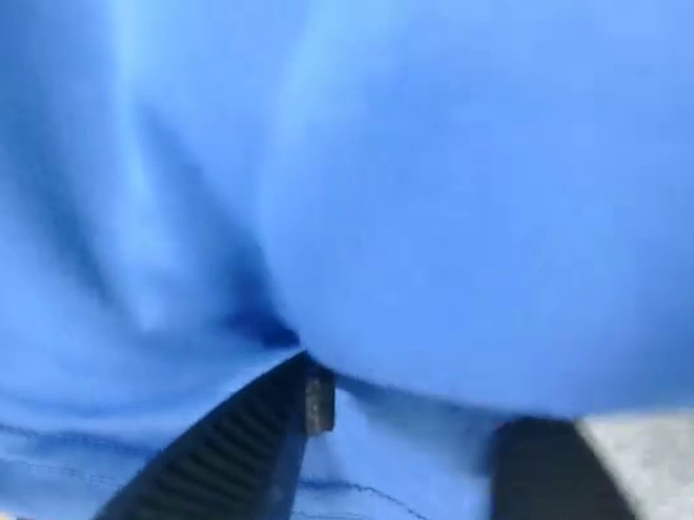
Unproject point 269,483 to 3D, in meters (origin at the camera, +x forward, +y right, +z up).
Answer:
(0.092, -0.012, -0.035)

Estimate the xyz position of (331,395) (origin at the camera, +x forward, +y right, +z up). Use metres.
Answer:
(0.127, -0.003, -0.030)

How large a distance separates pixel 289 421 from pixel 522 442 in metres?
0.04

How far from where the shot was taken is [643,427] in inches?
4.35

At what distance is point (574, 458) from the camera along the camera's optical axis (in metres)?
0.10

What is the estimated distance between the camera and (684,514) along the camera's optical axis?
4.97 inches

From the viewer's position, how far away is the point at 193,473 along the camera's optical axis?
9.1 centimetres

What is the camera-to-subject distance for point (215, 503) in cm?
8.6

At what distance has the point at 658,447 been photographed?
0.11 meters

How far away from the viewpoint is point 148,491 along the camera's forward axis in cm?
8.6

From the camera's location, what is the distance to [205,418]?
0.333 ft

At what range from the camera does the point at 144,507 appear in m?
0.08

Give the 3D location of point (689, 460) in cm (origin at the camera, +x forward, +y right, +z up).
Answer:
(11.3, 6.9, -4.0)

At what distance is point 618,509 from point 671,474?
46mm
